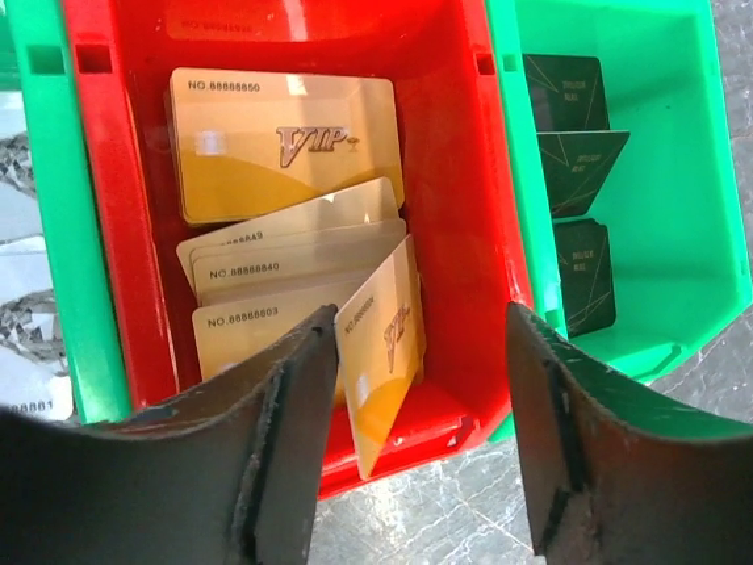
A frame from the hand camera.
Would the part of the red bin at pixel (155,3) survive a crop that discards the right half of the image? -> yes
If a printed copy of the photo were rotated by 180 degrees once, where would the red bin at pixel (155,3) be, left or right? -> right
